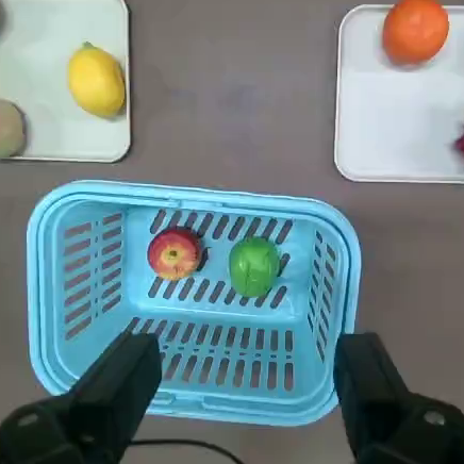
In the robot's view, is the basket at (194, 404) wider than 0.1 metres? Yes
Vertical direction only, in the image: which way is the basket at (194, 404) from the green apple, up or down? down
